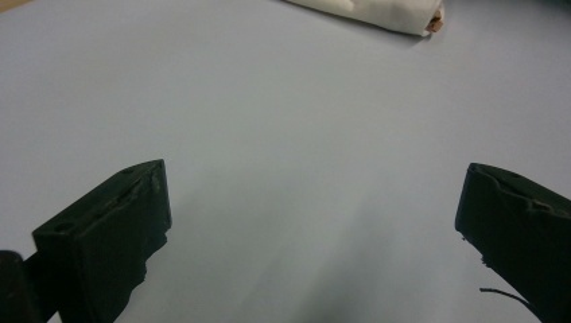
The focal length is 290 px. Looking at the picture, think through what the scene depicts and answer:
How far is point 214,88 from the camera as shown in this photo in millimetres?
218

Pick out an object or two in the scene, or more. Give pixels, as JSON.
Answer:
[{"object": "cloth", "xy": [377, 11]}]

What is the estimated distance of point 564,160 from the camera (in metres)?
0.19

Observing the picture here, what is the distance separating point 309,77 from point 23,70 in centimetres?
22.1

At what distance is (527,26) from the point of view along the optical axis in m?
0.29

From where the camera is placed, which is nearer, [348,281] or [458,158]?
[348,281]

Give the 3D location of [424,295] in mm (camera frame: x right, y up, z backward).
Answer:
(65, -63, -137)

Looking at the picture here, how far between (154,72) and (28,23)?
14.6 cm

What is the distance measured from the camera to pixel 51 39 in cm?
25.1

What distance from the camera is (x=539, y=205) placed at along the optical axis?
6.5 cm

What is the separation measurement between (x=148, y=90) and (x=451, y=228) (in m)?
0.22

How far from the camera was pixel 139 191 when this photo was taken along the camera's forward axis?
0.236 ft

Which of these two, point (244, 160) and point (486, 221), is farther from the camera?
point (244, 160)

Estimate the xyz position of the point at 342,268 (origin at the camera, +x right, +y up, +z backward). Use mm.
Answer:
(28, -52, -143)

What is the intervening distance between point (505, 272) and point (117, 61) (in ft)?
0.90

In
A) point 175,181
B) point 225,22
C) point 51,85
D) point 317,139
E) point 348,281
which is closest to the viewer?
point 348,281

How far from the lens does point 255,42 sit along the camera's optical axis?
255 mm

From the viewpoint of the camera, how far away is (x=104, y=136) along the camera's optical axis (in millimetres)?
188
